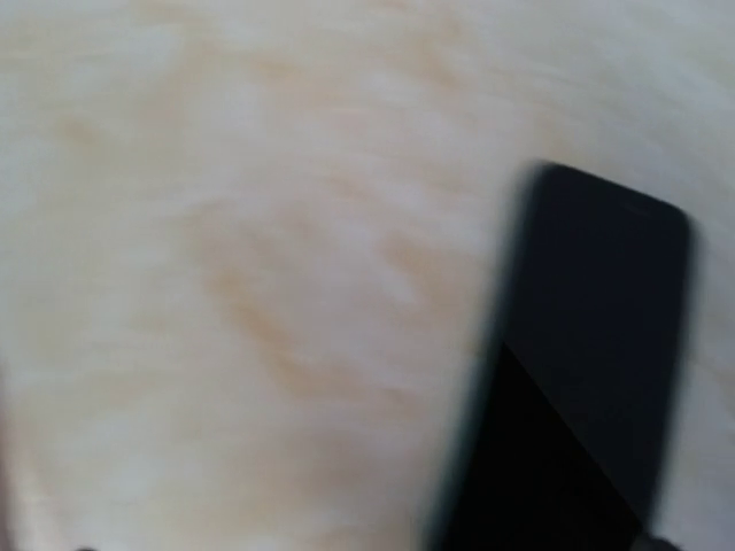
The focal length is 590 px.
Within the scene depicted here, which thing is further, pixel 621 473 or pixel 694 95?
pixel 694 95

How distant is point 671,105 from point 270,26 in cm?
16.6

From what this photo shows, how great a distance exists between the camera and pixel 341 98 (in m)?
0.20

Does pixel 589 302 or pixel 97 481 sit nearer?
pixel 97 481

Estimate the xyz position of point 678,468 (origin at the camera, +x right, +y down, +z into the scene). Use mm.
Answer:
(107, 65, 179)

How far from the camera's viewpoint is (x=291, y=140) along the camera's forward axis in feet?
0.64

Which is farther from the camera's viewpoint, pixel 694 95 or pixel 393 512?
pixel 694 95

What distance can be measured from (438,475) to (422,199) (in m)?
0.09

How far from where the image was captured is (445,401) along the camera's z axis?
0.577 feet

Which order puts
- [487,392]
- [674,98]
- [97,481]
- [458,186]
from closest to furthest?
[97,481]
[487,392]
[458,186]
[674,98]

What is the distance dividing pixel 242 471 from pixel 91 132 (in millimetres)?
123

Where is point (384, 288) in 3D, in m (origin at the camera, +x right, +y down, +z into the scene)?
(0.007, 0.004, 0.184)

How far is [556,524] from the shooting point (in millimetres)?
167

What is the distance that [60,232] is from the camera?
17.5 centimetres

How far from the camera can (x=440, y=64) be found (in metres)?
0.21

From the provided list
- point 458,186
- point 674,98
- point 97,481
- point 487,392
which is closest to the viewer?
point 97,481

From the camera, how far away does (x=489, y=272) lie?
190 mm

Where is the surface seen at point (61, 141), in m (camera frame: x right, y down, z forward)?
(-0.103, -0.046, 0.184)

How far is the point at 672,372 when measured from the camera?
187 millimetres

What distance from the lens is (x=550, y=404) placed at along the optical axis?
17.8cm

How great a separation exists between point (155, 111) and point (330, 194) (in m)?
0.07

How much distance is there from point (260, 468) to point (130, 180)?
0.10 meters

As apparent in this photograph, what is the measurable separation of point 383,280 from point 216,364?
0.06 metres
